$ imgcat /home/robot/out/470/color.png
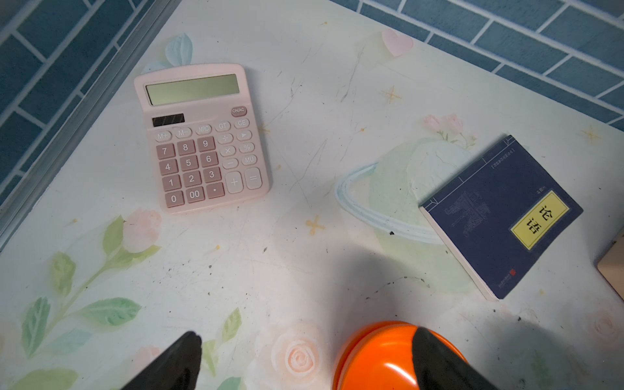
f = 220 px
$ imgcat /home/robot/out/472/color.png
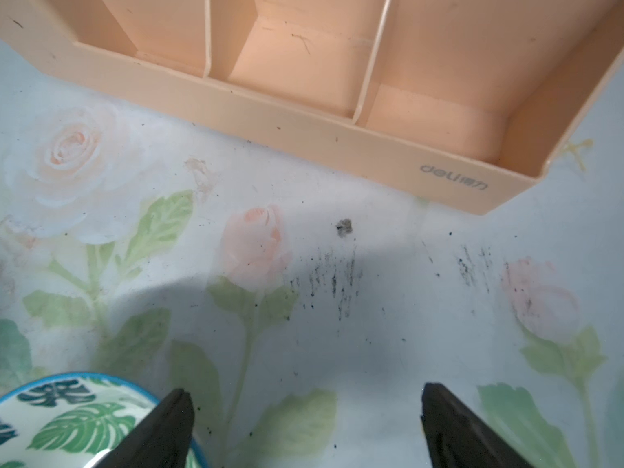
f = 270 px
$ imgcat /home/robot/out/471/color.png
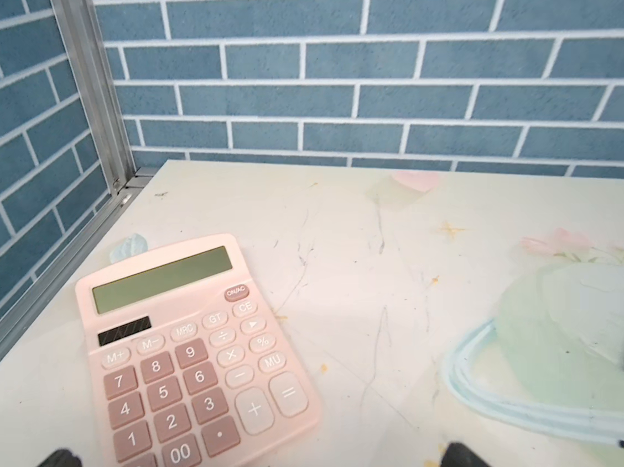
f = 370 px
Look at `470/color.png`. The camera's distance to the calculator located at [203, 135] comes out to 0.244 meters.
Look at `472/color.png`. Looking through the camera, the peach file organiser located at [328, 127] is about 0.138 meters away.
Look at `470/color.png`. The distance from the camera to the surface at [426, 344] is 0.080 meters.
